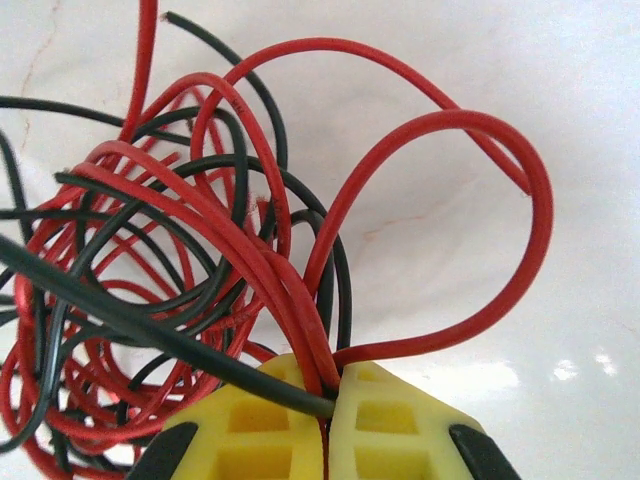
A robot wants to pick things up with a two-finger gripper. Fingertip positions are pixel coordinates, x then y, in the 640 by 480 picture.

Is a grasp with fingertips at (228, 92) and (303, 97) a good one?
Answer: No

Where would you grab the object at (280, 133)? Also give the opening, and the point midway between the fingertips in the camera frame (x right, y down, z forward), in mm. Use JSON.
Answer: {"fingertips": [[200, 53], [351, 142]], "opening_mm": 68, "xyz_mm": [-16, -53, 145]}

